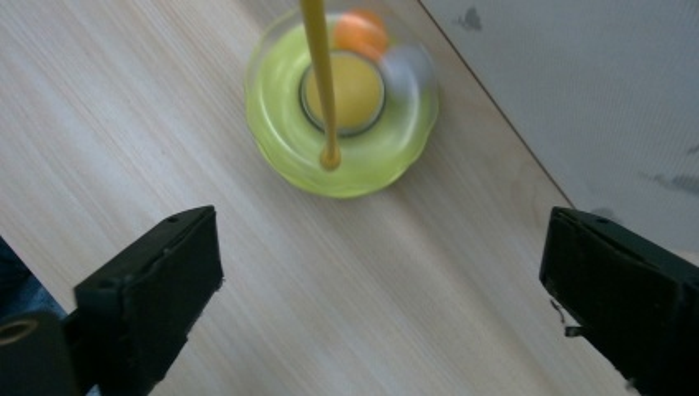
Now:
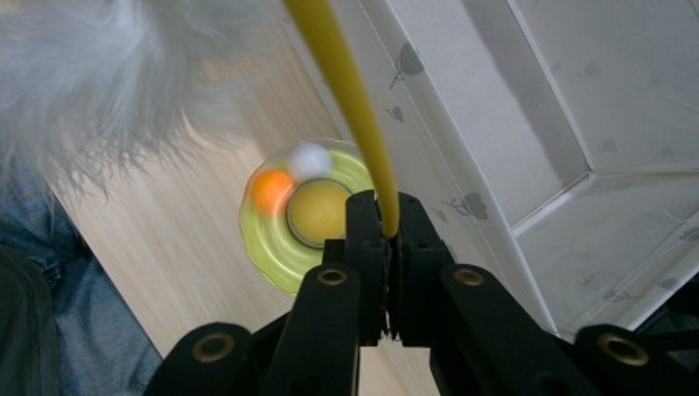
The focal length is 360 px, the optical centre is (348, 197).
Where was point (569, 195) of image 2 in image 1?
out of view
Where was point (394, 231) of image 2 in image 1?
on the gripper
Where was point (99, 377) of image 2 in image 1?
out of view
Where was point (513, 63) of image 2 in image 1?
out of view
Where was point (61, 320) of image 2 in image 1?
out of view
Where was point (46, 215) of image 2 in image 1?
out of view
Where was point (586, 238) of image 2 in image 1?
out of view
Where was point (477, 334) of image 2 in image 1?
on the gripper
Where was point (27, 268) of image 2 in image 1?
out of view
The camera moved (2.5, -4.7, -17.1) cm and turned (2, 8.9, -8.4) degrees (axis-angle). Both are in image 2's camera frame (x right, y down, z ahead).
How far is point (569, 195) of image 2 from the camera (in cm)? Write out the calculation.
In image 1: out of view, so can't triangulate
Depth ≈ 44.1 cm
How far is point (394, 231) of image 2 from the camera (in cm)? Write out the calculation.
In image 1: it moves with the camera, so can't triangulate
Depth ≈ 9.2 cm
